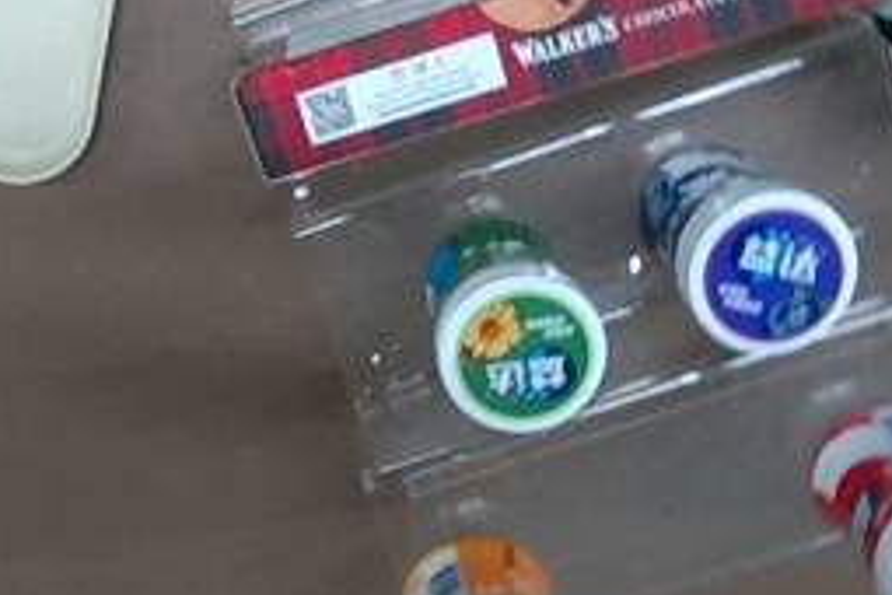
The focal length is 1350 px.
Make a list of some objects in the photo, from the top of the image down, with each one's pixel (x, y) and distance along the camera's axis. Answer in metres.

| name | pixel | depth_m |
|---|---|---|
| small bottle | [764, 264] | 0.426 |
| small bottle | [522, 348] | 0.433 |

